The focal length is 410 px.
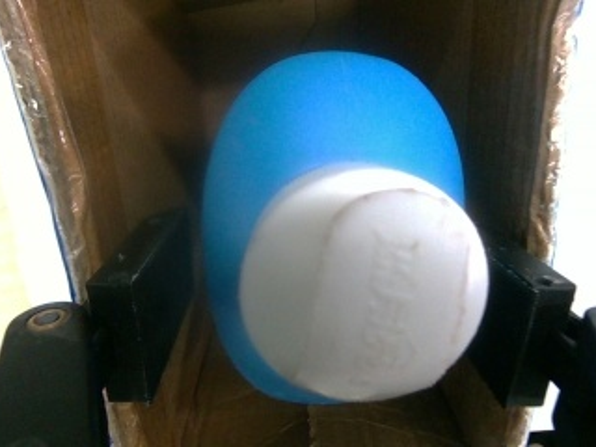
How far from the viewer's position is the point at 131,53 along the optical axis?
4.56 inches

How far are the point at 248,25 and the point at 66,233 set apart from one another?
179 millimetres

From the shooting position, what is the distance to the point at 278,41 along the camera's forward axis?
0.219m

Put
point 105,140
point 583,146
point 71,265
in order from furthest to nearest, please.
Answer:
1. point 583,146
2. point 105,140
3. point 71,265

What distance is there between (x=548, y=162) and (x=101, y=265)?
8.9 centimetres

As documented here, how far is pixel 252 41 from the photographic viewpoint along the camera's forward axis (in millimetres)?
218

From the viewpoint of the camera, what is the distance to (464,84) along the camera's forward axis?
0.364 ft

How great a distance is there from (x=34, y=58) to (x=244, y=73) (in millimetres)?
165

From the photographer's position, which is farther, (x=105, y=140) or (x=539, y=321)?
(x=105, y=140)

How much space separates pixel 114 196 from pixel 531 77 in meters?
0.089

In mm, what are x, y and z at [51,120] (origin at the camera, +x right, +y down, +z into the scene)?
(-46, -19, 72)

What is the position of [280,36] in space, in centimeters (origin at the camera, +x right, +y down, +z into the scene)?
(-1.0, -10.1, 21.8)

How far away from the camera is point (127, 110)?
108 mm

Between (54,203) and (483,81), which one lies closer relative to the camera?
(54,203)

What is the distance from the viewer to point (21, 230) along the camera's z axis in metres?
0.247

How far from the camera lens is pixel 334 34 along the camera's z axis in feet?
0.717

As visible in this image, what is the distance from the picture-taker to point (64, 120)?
2.91 inches
